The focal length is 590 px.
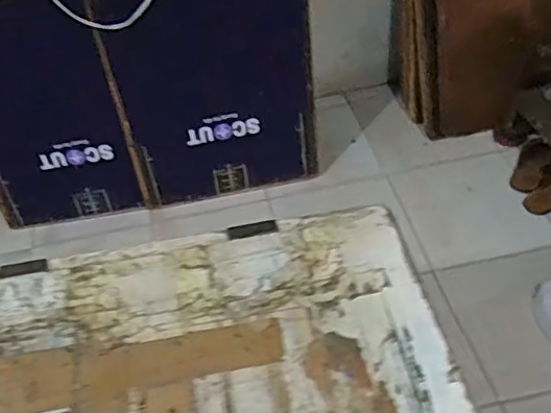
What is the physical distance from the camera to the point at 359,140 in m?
2.220

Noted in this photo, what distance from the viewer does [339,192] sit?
82.63 inches

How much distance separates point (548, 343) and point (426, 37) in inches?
40.56

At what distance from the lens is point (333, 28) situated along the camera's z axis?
2332 millimetres

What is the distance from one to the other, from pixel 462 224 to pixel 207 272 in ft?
4.356

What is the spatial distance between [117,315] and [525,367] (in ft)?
3.833

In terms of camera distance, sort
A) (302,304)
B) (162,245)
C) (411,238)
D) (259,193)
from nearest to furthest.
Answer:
(302,304)
(162,245)
(411,238)
(259,193)

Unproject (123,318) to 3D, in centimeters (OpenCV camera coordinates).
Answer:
(-22.0, 16.2, 85.3)

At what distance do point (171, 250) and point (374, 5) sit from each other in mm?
1673

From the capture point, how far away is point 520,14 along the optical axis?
203.8 centimetres

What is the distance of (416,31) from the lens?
202.9 centimetres

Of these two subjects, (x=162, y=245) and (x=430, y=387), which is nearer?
(x=430, y=387)

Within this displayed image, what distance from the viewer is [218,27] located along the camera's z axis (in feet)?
5.579

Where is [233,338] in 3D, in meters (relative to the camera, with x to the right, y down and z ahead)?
(-0.058, 0.179, 0.811)

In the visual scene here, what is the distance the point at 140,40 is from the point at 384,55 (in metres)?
1.094

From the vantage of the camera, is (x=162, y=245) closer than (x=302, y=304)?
No

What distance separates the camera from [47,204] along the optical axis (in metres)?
1.987

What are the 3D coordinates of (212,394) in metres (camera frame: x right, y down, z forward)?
(-0.081, 0.239, 0.762)

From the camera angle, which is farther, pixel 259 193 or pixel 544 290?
pixel 259 193

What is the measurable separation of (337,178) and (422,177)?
28.7 centimetres

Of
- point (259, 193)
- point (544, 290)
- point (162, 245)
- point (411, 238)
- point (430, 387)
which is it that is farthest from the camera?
point (259, 193)

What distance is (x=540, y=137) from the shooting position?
205.8 centimetres

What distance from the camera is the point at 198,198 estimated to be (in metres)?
2.061
